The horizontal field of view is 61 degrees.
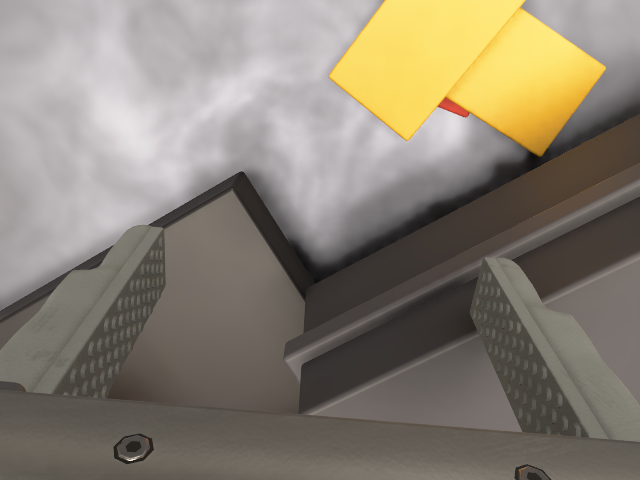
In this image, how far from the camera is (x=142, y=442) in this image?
6.8 cm

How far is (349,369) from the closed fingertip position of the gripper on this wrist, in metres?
0.043

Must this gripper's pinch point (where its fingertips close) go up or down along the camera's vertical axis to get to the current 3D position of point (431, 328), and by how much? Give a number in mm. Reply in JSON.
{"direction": "down", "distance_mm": 20}

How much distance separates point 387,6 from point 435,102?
49 millimetres

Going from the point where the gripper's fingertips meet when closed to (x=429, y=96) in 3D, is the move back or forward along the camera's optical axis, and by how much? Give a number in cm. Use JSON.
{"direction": "forward", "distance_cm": 9.3}

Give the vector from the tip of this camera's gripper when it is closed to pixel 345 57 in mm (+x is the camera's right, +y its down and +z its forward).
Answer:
(11, -94, 87)

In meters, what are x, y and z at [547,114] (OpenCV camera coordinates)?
(0.110, -0.061, 0.263)

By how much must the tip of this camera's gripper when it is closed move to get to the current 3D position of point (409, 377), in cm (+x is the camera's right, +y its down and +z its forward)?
(2.8, 3.4, 1.0)

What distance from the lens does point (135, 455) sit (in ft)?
0.217

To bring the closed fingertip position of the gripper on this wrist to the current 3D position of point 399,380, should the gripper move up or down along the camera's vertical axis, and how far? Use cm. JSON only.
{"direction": "down", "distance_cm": 3.6}

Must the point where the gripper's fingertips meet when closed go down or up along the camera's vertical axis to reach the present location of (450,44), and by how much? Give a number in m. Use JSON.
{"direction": "up", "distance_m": 0.099}

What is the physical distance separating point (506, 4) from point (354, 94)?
0.078 m

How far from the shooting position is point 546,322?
0.419 feet

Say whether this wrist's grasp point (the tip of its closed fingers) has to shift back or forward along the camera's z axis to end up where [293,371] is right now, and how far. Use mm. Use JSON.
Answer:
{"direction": "forward", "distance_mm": 45}

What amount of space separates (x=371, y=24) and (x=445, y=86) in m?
0.045

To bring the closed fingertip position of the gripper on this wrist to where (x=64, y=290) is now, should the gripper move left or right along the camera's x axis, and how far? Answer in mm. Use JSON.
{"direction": "left", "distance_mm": 57}

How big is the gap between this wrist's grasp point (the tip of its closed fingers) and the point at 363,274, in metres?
0.088

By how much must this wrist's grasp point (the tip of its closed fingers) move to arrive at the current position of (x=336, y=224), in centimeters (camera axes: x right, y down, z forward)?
(0.8, -1.8, 12.5)

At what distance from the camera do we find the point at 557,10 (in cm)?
25.2

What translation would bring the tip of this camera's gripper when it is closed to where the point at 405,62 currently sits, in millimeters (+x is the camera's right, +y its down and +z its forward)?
(39, -92, 88)
